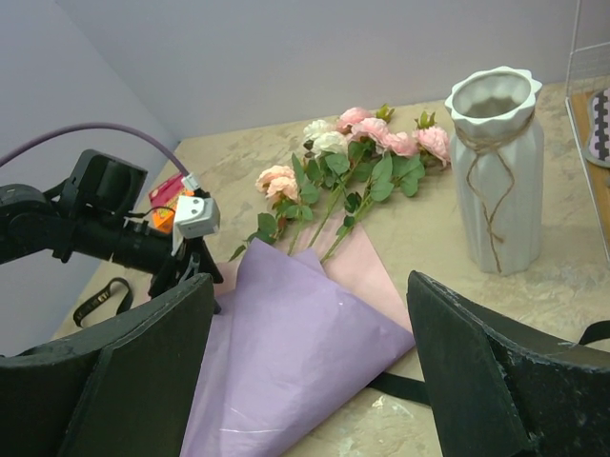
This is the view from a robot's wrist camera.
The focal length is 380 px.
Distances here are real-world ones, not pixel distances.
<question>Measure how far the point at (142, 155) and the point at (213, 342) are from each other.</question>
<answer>627 mm</answer>
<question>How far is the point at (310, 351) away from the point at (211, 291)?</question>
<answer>303 mm</answer>
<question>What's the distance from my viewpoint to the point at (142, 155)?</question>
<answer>967 mm</answer>
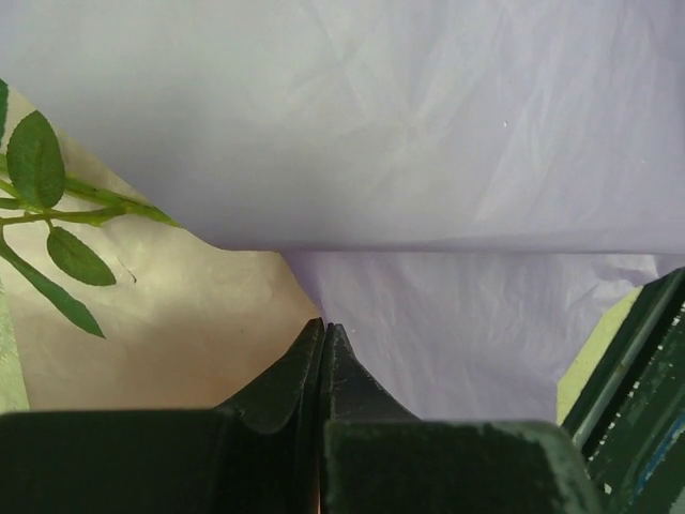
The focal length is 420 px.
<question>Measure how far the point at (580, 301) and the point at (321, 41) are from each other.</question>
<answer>214 mm</answer>
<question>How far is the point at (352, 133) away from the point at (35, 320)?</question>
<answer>166 mm</answer>
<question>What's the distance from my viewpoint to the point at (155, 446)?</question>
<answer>32 mm</answer>
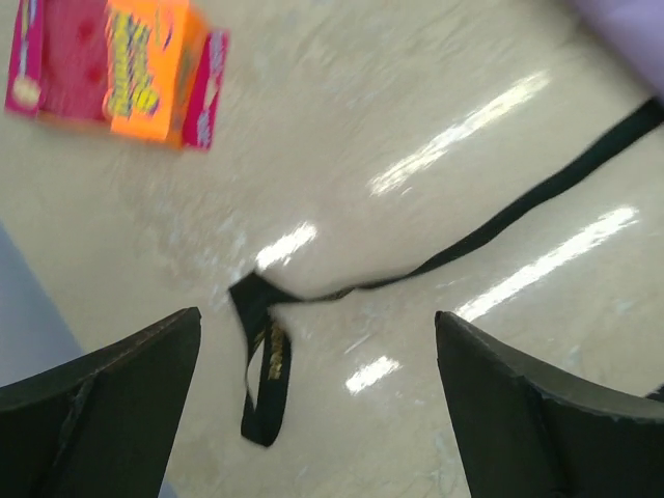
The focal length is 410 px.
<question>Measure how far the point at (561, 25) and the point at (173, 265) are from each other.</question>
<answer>377 mm</answer>
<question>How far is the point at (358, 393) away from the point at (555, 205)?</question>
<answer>222 mm</answer>
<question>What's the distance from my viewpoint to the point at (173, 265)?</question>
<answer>347 mm</answer>
